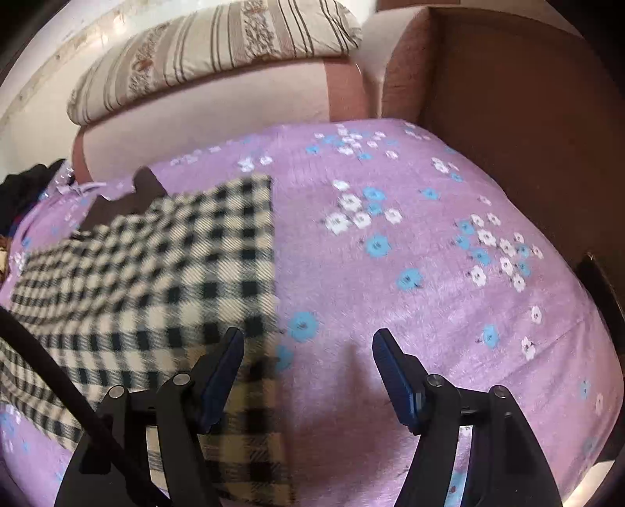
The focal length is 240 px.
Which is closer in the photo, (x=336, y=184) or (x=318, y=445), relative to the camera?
(x=318, y=445)

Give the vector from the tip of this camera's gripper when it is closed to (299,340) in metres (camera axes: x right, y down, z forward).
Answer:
(-0.008, 0.016, 0.041)

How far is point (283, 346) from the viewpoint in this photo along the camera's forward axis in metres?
0.168

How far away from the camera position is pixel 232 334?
10.5 centimetres

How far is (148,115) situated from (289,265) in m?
0.513

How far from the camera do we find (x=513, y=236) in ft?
0.729

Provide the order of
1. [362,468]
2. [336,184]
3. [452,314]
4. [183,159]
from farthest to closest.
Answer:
[183,159], [336,184], [452,314], [362,468]

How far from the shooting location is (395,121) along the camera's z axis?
481 mm

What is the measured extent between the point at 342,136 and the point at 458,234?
0.947 feet

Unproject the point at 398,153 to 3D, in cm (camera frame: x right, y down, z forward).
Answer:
(15.0, -19.3, 35.0)

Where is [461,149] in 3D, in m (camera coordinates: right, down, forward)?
(0.328, -0.257, 0.393)

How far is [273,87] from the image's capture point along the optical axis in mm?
407

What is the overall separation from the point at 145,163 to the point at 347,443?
635mm

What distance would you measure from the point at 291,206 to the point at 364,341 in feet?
0.561

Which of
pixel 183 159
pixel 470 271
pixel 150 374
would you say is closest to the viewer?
pixel 150 374

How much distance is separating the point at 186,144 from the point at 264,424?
0.554 m

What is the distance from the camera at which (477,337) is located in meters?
0.152

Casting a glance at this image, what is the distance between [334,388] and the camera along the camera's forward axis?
14.5 cm

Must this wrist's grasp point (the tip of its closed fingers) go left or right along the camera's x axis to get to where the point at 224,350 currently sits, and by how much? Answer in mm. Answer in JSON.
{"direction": "left", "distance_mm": 36}

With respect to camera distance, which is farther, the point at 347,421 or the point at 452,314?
the point at 452,314

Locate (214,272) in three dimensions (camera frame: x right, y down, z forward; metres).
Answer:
(-0.067, 0.002, 0.162)

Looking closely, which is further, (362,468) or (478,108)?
(478,108)

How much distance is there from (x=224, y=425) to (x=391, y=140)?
0.481 metres

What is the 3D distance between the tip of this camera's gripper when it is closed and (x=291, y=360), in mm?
44

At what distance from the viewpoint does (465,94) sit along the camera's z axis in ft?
1.070

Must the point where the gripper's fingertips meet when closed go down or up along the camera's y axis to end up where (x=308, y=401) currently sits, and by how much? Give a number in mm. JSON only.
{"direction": "down", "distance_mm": 51}

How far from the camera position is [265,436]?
98 millimetres
